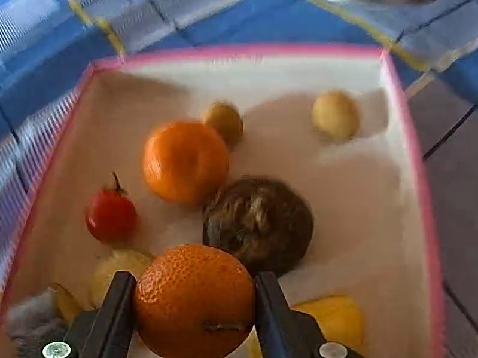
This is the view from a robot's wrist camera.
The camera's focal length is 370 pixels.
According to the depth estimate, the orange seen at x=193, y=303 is 9.9 cm from the camera.
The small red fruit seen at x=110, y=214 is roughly 2.6 cm across.
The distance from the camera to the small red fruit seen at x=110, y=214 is 17.2 cm.
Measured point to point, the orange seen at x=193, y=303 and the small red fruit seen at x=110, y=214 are 8.5 cm apart.
